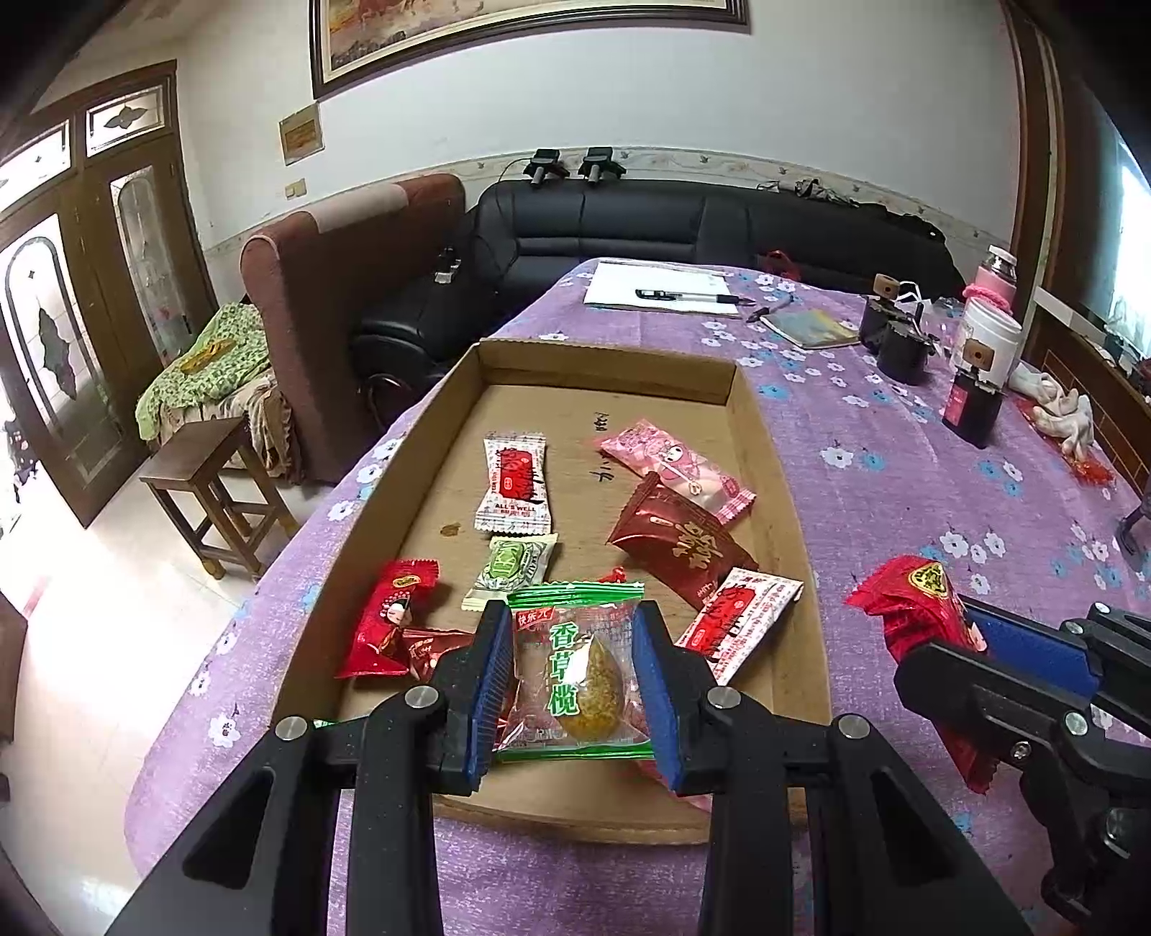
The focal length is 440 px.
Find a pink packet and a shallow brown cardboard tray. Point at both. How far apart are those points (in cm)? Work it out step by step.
Pink packet: at (677, 465), depth ≈ 24.4 cm
Shallow brown cardboard tray: at (781, 497), depth ≈ 21.1 cm
Gap in the image plane ≈ 5.3 cm
Depth gap = 24.4 - 21.1 = 3.3 cm
Total distance = √(gap in the image plane² + depth gap²) = √(5.3² + 3.3²) = 6.2 cm
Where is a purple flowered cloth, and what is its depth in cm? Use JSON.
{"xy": [936, 461], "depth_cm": 26.8}
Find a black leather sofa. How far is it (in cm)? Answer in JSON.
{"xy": [648, 217], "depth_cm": 121.6}
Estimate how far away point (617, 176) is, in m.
1.30
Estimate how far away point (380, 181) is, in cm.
151.4
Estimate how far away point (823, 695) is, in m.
0.13
